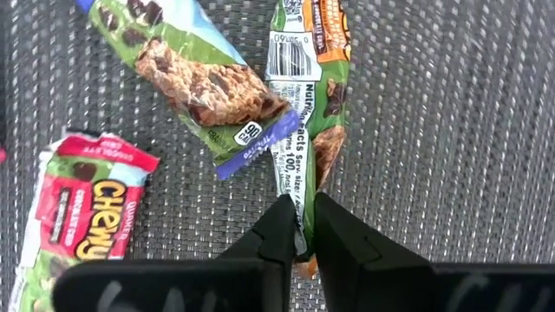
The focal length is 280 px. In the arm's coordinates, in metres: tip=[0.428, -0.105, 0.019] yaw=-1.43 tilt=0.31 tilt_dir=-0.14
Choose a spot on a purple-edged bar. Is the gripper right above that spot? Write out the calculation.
Purple-edged bar: pixel (195, 82)
Spot straight below the gripper: (296, 196)
Gap right in the image ≈ -0.042 m
Gap up in the image ≈ 0.047 m
Image right, in the arm's axes = (cos(yaw), sin(yaw)) = (cos(-1.43), sin(-1.43)) = (0.140, -0.990)
Image up, in the arm's axes = (-sin(yaw), cos(yaw)) = (0.990, 0.140)
Move = gap right × image right + gap up × image up = -0.042 × (0.140, -0.990) + 0.047 × (0.990, 0.140) = (0.041, 0.048) m
New position = tip + move = (0.428, -0.105) + (0.041, 0.048) = (0.469, -0.057) m
Length of the move = √(0.041² + 0.048²) = 0.063 m
Lined up (within 0.02 m)? 0.063 ≥ 0.02, so no
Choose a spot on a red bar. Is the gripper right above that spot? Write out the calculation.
Red bar: pixel (75, 208)
Spot straight below the gripper: (296, 196)
Gap right in the image ≈ -0.089 m
Gap up in the image ≈ -0.001 m
Image right, in the arm's axes = (cos(yaw), sin(yaw)) = (cos(-1.43), sin(-1.43)) = (0.140, -0.990)
Image up, in the arm's axes = (-sin(yaw), cos(yaw)) = (0.990, 0.140)
Move = gap right × image right + gap up × image up = -0.089 × (0.140, -0.990) + (-0.001) × (0.990, 0.140) = (-0.013, 0.088) m
New position = tip + move = (0.428, -0.105) + (-0.013, 0.088) = (0.415, -0.017) m
Length of the move = √((-0.013)² + 0.088²) = 0.089 m
Lined up (within 0.02 m)? 0.089 ≥ 0.02, so no
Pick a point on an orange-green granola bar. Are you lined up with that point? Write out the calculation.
Orange-green granola bar: pixel (310, 103)
Spot straight below the gripper: (296, 196)
Gap right in the image ≈ 0.001 m
Gap up in the image ≈ 0.039 m
Image right, in the arm's axes = (cos(yaw), sin(yaw)) = (cos(-1.43), sin(-1.43)) = (0.140, -0.990)
Image up, in the arm's axes = (-sin(yaw), cos(yaw)) = (0.990, 0.140)
Move = gap right × image right + gap up × image up = 0.001 × (0.140, -0.990) + 0.039 × (0.990, 0.140) = (0.039, 0.004) m
New position = tip + move = (0.428, -0.105) + (0.039, 0.004) = (0.467, -0.101) m
Length of the move = √(0.039² + 0.004²) = 0.039 m
Lined up (within 0.02 m)? 0.039 ≥ 0.02, so no
